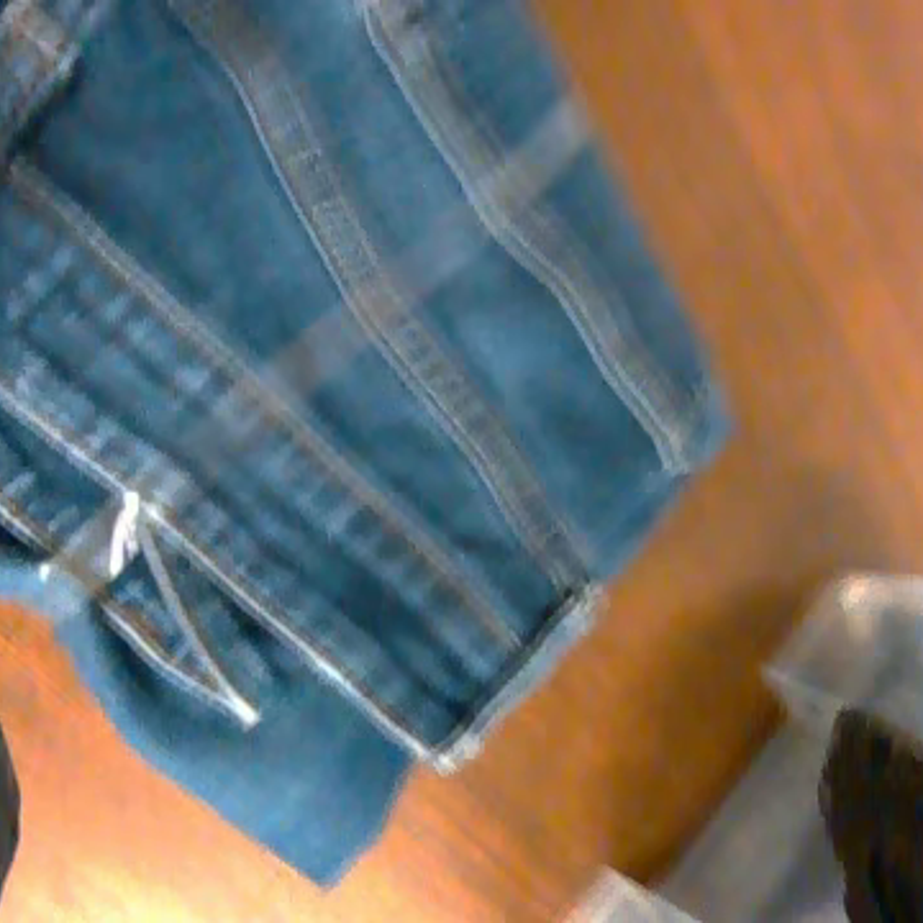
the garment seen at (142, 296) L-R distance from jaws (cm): 6.0 to the left
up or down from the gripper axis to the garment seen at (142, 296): up
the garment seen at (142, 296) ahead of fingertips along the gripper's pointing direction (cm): 10.5
